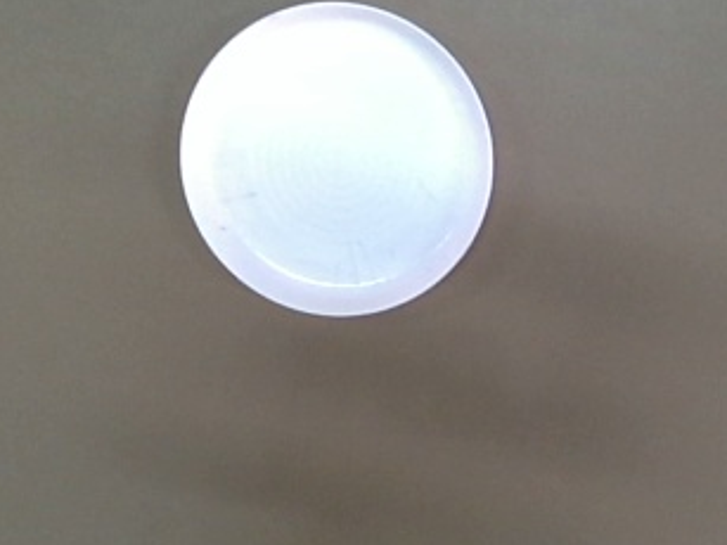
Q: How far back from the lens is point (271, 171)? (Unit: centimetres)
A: Depth: 55.9 cm.
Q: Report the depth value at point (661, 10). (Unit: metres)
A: 0.514 m, roughly.
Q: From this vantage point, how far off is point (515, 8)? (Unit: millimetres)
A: Point (515, 8) sits about 524 mm away.
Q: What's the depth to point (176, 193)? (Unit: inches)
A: I'd estimate 22.6 in.
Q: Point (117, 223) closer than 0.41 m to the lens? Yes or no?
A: no
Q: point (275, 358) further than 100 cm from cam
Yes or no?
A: no
